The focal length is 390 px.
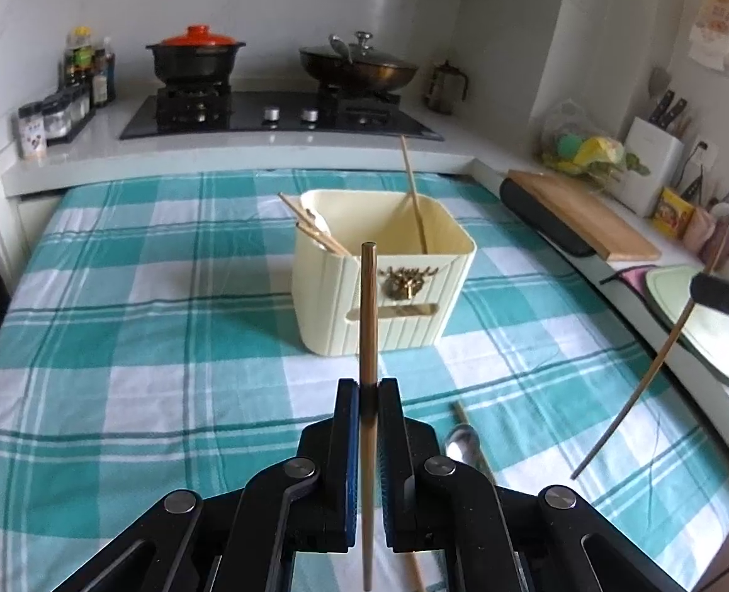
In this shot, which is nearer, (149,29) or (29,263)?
(29,263)

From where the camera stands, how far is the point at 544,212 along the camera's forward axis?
0.674m

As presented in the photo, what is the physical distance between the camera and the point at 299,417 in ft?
1.093

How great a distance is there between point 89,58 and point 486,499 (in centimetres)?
120.4

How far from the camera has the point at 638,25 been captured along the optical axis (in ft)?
2.169

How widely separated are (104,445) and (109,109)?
952 mm

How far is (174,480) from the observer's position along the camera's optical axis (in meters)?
0.259

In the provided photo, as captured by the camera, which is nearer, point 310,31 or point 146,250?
point 146,250

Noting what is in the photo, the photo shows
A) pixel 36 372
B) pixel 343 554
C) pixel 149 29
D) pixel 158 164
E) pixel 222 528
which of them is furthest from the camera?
pixel 149 29

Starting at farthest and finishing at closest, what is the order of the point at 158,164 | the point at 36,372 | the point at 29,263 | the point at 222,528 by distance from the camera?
the point at 158,164
the point at 29,263
the point at 36,372
the point at 222,528

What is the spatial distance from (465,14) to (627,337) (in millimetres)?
1182

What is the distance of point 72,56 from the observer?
0.657 meters

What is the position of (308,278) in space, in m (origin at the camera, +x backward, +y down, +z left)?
(-0.359, -0.016, 0.052)

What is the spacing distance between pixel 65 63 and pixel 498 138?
1.272m

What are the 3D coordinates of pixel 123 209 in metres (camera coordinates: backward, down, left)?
(-0.539, -0.141, 0.394)

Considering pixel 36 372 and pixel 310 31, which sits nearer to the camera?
pixel 36 372

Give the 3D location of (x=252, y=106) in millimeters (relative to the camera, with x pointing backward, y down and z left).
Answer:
(-882, -485, 287)

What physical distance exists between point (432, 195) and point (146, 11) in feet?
3.286

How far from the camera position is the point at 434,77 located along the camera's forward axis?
117.2 centimetres

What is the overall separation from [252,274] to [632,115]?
3.480 feet

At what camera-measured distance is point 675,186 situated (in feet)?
2.619

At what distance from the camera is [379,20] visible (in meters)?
1.052

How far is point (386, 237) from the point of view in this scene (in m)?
0.444
